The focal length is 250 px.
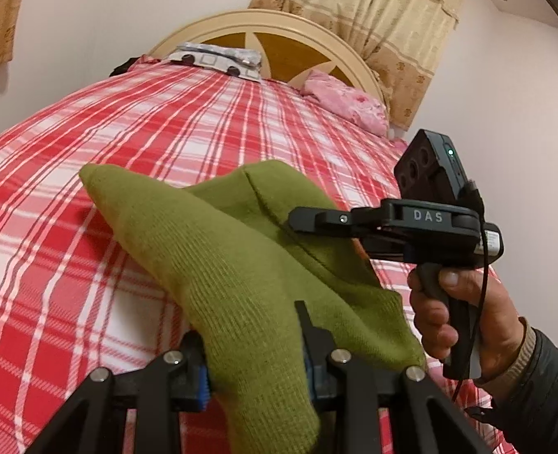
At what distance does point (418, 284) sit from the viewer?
0.575 feet

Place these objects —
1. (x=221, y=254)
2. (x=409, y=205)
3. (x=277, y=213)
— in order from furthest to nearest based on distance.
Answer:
(x=277, y=213), (x=409, y=205), (x=221, y=254)

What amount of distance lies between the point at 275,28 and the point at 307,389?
1843mm

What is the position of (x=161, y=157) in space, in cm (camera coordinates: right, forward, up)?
(-17.1, 33.1, 10.5)

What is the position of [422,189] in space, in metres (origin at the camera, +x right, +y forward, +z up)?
(0.124, 0.191, 0.034)

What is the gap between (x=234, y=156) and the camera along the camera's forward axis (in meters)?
0.412

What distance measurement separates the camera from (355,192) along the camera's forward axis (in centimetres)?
49.8

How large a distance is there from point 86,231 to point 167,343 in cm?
13.6

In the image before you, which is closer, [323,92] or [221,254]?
[221,254]

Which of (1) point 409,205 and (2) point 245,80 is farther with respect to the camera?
(2) point 245,80

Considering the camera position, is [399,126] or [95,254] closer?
[95,254]

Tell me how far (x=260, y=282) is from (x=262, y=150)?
1.357 feet

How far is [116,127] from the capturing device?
1.168 ft

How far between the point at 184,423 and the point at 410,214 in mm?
189

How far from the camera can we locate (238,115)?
24.03 inches

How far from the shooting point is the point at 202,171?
34.0 cm

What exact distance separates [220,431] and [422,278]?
184 millimetres

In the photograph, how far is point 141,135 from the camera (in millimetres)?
363

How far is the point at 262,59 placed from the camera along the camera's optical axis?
142.9cm

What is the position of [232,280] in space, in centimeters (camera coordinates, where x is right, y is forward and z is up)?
(-1.8, 9.1, -2.0)

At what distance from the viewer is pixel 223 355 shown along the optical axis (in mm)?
76

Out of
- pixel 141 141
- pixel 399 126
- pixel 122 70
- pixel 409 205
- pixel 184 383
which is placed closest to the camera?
pixel 184 383

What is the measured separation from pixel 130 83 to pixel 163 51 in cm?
103.9
